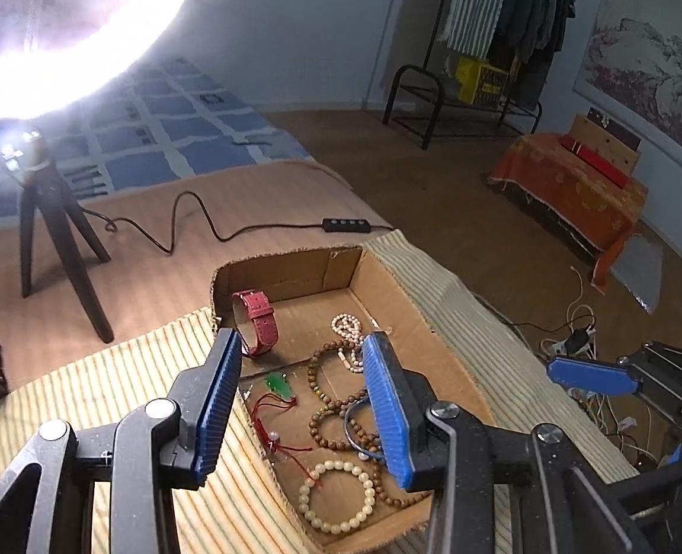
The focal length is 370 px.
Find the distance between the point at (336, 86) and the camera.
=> 1.83 m.
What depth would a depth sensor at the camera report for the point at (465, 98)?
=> 1.84 m.
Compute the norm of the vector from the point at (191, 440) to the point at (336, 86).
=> 2.07 m.
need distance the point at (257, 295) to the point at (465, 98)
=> 2.02 m.
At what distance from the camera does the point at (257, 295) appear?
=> 0.30 m.
